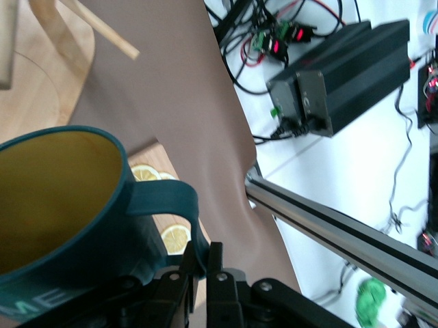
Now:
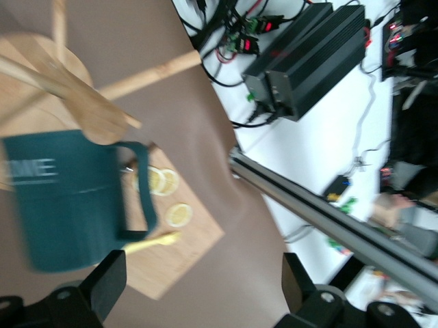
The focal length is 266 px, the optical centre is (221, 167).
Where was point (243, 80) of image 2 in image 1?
[268, 91]
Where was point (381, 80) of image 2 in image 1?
[418, 127]
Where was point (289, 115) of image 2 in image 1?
[322, 129]
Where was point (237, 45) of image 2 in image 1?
[265, 44]
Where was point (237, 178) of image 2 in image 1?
[253, 206]
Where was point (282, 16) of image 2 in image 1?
[315, 28]
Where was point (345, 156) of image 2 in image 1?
[382, 209]
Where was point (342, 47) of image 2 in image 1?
[384, 59]
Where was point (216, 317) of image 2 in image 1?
out of view
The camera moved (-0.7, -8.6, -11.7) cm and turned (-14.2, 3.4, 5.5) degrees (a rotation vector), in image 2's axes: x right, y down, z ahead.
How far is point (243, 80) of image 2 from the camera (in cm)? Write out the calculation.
Match in image 1: (268, 91)
Lens distortion: small
Without the rotation = (268, 91) rotated by (14.2, -3.4, -5.5) degrees = (245, 10)
Shift in y = 10 - 80 = -70 px
Pixels from centre = 10 - 167 = -157 px
Depth = (focal length * move down - pixels from centre * move ahead) / shift = (266 * (-8.6) - (-157) * (-11.7)) / (-70) = (-2287.6 - 1836.9) / (-70) = -4124.5 / (-70) = 58.9 cm
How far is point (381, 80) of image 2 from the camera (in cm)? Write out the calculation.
Match in image 1: (418, 127)
Lens distortion: small
Without the rotation = (418, 127) rotated by (14.2, -3.4, -5.5) degrees = (401, 39)
Shift in y = 39 - 80 = -41 px
Pixels from centre = 39 - 167 = -128 px
Depth = (focal length * move down - pixels from centre * move ahead) / shift = (266 * (-8.6) - (-128) * (-11.7)) / (-41) = (-2287.6 - 1497.6) / (-41) = -3785.2 / (-41) = 92.3 cm
